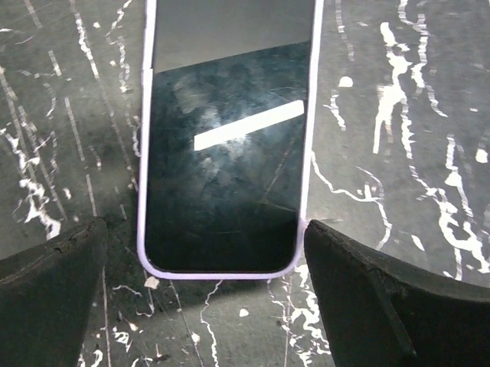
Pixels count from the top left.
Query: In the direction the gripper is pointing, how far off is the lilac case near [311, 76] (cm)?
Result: 6 cm
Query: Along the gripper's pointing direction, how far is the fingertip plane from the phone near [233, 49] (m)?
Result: 0.06 m
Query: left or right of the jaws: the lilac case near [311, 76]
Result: right
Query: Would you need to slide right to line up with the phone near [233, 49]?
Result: yes
